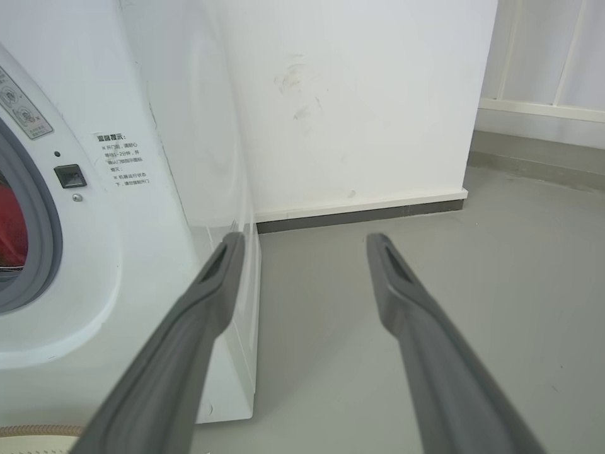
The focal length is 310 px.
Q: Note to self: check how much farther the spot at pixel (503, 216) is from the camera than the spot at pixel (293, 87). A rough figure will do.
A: 20 cm
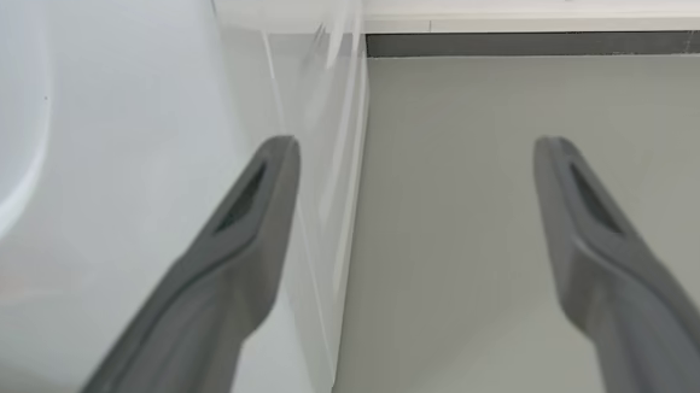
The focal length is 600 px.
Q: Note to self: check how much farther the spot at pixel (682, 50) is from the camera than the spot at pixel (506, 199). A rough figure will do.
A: 14 cm
